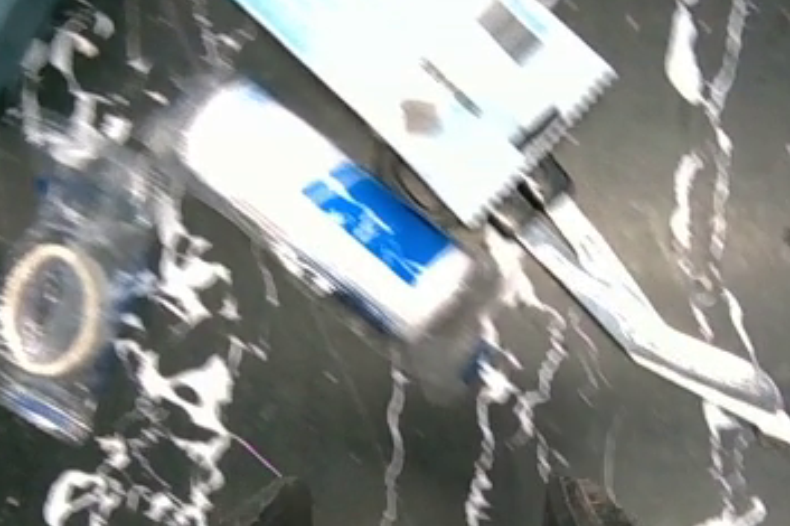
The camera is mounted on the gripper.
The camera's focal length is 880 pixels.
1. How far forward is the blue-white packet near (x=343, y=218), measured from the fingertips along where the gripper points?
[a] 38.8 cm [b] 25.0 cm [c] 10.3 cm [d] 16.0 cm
c
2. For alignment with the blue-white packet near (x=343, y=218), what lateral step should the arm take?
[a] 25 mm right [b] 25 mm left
b
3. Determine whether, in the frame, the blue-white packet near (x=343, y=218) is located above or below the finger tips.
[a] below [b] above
b
